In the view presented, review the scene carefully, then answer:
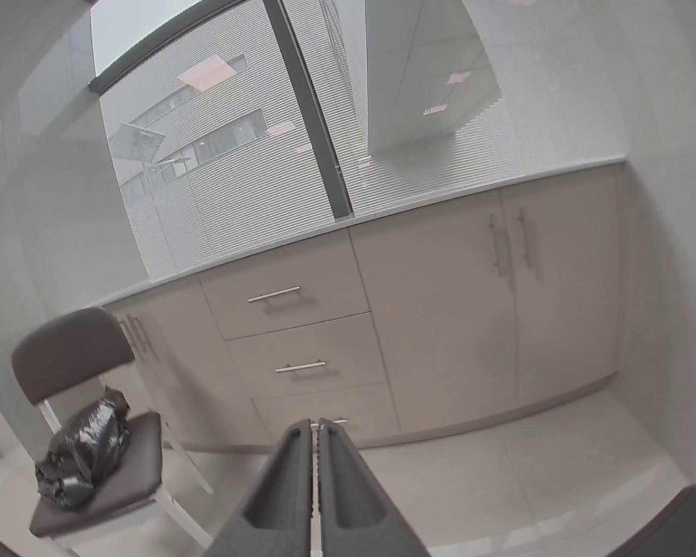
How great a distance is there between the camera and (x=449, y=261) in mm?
625

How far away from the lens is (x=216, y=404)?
2.744 feet

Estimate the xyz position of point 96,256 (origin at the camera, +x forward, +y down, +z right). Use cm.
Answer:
(97.9, -11.1, -120.1)

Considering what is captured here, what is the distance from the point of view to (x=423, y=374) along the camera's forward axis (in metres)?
0.726

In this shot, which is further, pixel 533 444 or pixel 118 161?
pixel 118 161

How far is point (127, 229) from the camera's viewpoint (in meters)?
1.192

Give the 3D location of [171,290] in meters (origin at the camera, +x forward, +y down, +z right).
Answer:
(0.719, 0.036, -0.530)

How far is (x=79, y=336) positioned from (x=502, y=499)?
4.225ft

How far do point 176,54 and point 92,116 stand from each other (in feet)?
2.029

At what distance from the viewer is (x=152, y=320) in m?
0.760

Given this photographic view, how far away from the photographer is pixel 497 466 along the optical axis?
70.1 cm

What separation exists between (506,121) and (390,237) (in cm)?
86.6

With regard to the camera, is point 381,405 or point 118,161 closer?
point 381,405

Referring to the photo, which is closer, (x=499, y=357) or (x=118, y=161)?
(x=499, y=357)

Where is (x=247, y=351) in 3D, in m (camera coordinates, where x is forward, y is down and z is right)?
(0.754, 0.217, -0.294)

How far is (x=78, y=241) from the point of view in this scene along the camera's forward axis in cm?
89.3

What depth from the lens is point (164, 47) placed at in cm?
95.0

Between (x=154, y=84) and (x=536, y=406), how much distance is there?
7.272 feet

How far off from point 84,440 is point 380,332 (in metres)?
0.752

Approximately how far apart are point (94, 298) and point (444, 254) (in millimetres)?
1435

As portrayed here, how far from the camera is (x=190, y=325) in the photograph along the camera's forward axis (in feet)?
2.455
